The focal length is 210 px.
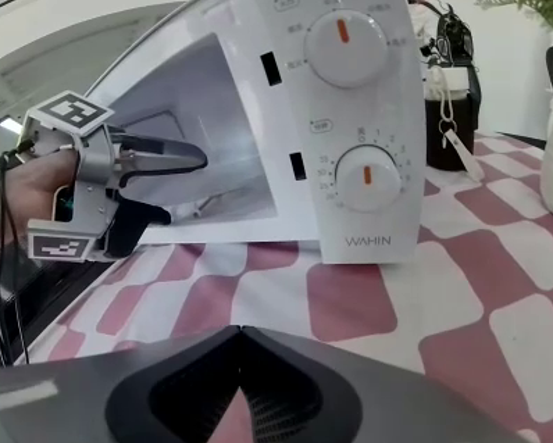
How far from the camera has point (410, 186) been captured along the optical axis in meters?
0.130

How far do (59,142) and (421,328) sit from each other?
0.328m

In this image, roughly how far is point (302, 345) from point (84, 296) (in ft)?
1.230

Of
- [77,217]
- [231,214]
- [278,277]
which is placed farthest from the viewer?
[231,214]

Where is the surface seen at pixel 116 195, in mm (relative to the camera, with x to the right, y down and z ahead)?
(-157, -28, 172)

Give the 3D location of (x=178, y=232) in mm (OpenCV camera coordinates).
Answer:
(-142, 16, 284)

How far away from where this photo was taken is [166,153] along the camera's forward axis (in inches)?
6.96

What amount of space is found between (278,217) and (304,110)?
0.372 ft

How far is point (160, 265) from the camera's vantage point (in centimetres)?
27.7

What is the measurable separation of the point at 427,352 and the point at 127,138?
298 mm

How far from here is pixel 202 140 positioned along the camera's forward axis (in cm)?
47.3

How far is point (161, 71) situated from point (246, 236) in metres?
0.196

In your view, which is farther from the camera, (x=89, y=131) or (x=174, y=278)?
(x=174, y=278)

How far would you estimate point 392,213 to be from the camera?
144 mm

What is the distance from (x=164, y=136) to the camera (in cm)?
41.0

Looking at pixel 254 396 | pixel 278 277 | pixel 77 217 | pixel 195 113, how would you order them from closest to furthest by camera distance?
pixel 254 396 → pixel 77 217 → pixel 278 277 → pixel 195 113

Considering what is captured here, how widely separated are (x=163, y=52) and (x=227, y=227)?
193 mm

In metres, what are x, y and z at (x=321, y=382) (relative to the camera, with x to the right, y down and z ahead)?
(0.017, 0.054, 0.060)

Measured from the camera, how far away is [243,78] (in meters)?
0.143

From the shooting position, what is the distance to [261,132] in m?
0.167

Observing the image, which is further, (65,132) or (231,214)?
(231,214)

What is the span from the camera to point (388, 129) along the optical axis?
11.5 centimetres

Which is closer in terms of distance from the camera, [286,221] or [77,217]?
[77,217]
